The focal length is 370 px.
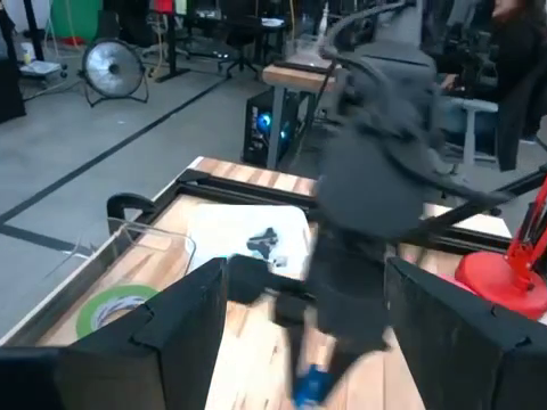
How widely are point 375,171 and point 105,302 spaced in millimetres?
445

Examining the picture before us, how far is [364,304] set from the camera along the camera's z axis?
0.224 metres

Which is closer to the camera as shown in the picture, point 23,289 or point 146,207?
point 146,207

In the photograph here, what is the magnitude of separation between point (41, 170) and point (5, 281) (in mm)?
1095

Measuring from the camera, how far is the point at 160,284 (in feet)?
1.915

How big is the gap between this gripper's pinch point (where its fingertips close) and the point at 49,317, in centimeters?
52.3

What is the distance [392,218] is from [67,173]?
8.847 ft

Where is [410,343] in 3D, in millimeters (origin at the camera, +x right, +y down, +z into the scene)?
(34, 34, 89)

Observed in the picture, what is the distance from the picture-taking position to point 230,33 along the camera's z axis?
4.438 m

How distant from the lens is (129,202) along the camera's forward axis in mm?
712

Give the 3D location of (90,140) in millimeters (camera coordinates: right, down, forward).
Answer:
(-1459, -514, 2942)

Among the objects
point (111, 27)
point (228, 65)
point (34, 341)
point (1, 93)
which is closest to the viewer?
point (34, 341)

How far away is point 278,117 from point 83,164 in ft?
4.843

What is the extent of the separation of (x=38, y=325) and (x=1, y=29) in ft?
12.400

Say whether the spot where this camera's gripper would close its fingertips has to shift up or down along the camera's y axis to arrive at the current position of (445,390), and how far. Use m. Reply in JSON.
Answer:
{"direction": "down", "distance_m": 0.018}

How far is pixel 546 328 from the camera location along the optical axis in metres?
0.065

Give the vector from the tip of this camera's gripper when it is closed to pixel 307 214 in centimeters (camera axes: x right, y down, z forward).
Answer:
(6.1, 0.0, 67.2)

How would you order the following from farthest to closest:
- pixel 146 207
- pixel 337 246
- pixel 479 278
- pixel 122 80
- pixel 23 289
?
pixel 122 80 → pixel 23 289 → pixel 146 207 → pixel 479 278 → pixel 337 246

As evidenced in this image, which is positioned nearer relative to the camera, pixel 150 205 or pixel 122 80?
pixel 150 205

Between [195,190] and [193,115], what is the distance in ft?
9.865

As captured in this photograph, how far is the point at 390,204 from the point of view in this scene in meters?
0.206

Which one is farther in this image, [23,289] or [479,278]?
[23,289]

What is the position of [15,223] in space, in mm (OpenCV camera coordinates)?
(-1388, 101, 1971)

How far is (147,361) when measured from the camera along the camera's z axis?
0.177ft

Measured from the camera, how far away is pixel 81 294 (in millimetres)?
547

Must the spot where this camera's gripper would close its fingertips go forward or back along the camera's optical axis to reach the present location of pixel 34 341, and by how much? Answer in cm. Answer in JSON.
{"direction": "forward", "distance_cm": 36.5}

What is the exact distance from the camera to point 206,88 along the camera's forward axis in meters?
4.494
